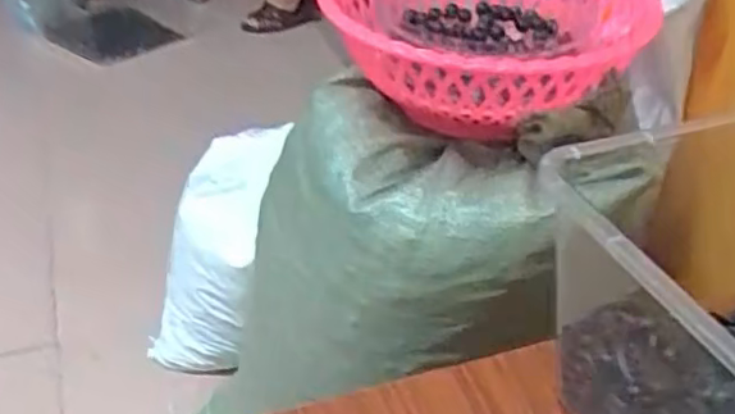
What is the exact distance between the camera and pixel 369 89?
2.396 feet

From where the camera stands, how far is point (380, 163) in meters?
0.671

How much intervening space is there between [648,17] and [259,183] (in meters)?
0.546

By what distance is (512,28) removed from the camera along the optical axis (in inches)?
30.37

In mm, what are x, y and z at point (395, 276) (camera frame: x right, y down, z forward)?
(25, 59, 647)

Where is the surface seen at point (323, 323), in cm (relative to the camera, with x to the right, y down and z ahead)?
(-4.0, 11.1, 73.0)

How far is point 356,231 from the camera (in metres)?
0.650

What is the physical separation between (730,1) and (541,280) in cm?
34.4

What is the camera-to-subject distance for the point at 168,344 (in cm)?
111.3

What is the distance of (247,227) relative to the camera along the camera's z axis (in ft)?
3.573

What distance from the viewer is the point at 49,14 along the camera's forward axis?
192.0 cm

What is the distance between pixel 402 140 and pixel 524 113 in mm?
112

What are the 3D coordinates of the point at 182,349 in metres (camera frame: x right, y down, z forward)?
(-0.254, 0.201, 1.106)

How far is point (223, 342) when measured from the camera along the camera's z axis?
42.15 inches

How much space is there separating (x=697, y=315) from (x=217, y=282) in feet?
2.700

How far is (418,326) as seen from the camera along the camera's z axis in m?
0.676

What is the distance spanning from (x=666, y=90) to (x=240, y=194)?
58.4 cm
